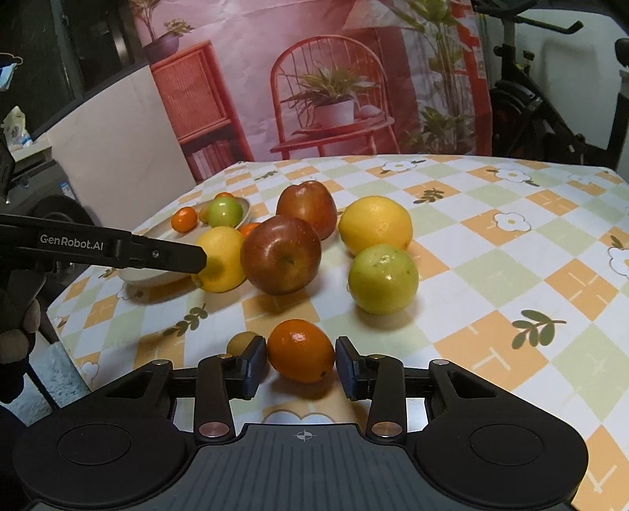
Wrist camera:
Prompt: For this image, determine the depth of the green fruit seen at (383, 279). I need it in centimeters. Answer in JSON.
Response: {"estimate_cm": 17.4}

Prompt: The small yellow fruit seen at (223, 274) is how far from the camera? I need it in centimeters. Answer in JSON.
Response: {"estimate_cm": 24.5}

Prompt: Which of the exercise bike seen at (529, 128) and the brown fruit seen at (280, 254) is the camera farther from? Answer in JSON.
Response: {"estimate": "exercise bike"}

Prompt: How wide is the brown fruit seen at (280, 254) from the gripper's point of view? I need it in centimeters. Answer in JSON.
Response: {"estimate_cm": 6.2}

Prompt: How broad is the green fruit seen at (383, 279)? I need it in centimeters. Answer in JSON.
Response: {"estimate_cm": 4.6}

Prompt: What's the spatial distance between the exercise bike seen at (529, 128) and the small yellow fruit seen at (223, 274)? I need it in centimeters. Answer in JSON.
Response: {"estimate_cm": 131.9}

